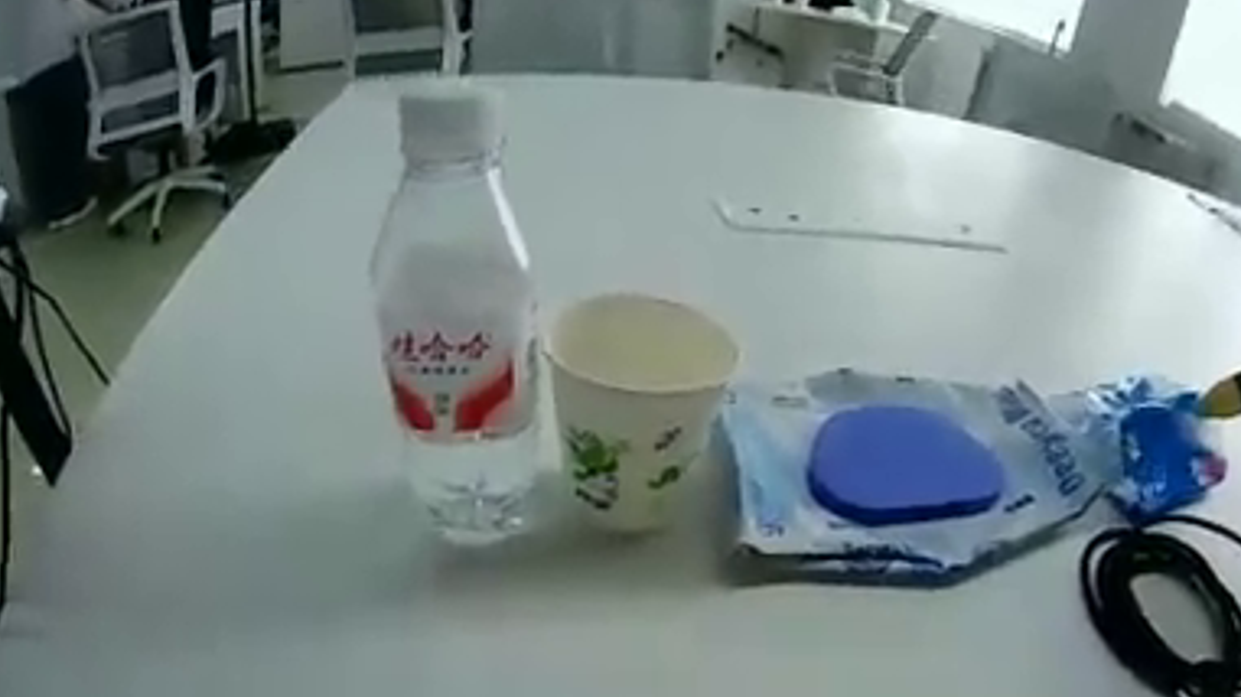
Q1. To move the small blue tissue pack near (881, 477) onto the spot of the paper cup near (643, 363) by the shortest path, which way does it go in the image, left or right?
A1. left

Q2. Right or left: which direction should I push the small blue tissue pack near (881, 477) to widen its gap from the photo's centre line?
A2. right

